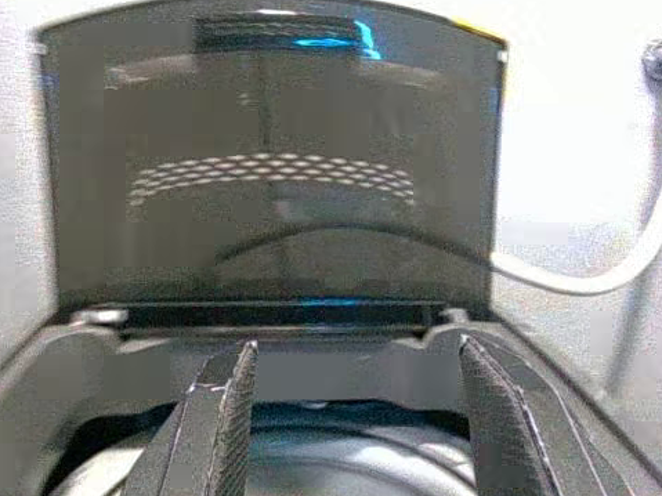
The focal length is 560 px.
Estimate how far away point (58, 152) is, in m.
0.472
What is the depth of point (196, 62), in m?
0.466
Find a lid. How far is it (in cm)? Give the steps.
Pixel: (257, 147)
Endpoints: (52, 149), (496, 152)
Span in the image = √((496 - 52)² + (152 - 149)²) = 444 px
Actual span ≈ 38.7 cm
Distance = focal length · actual span / span in the image = 560 · 38.7 / 444 = 48.8 cm
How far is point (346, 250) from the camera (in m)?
0.527
